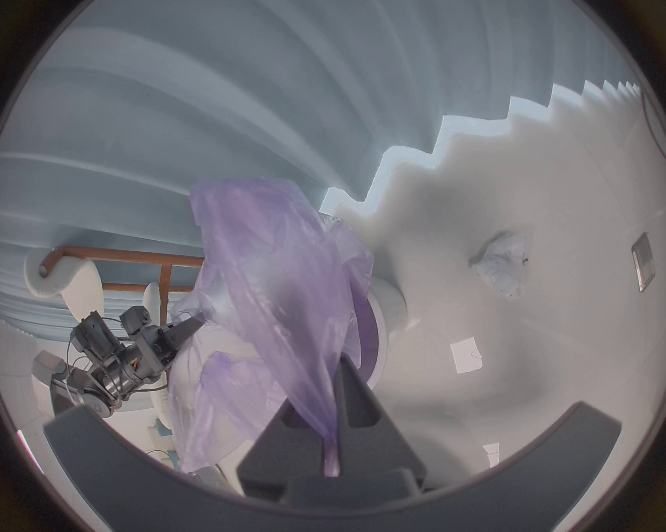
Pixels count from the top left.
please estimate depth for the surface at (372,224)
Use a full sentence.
Measured from the camera, the surface at (372,224) is 489 millimetres away.

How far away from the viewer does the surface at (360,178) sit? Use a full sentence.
The surface at (360,178) has a depth from the camera of 416 millimetres.

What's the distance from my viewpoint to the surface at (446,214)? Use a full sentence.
The surface at (446,214) lies at roughly 370 millimetres from the camera.

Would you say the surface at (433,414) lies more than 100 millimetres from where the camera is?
yes

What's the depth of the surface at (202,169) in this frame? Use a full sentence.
The distance between the lens and the surface at (202,169) is 278 millimetres.

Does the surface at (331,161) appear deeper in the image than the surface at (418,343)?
no

